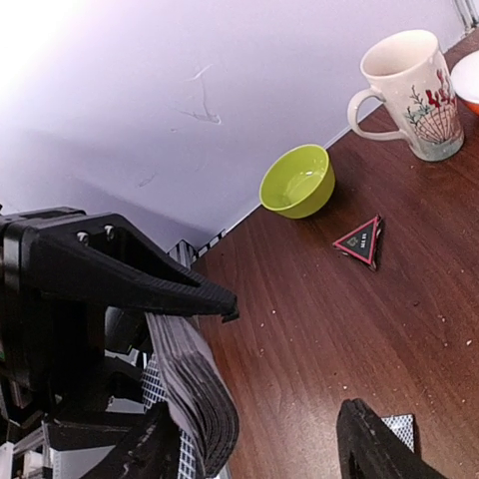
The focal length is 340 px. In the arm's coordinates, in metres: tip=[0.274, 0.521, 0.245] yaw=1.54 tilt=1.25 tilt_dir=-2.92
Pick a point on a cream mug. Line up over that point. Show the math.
Cream mug: at (412, 72)
Spot straight below the gripper: (422, 447)
Offset right in the picture ≈ 0.131 m, ignoring height (the point only appears left of the landing spot because of the viewpoint)
Offset up in the picture ≈ 0.279 m
Picture right, in the arm's axes = (cos(yaw), sin(yaw)) = (cos(1.54), sin(1.54)) = (0.031, 1.000)
Picture up, in the arm's axes = (-sin(yaw), cos(yaw)) = (-1.000, 0.031)
Move = offset right * picture right + offset up * picture up = 0.131 * (0.031, 1.000) + 0.279 * (-1.000, 0.031) = (-0.275, 0.140) m
Target = tip + move = (0.274, 0.521) + (-0.275, 0.140) = (-0.001, 0.661) m
Length of the move = sqrt((-0.275)^2 + 0.140^2) = 0.309 m
Lined up to begin with (within 0.02 m)? 0.309 >= 0.02, so no
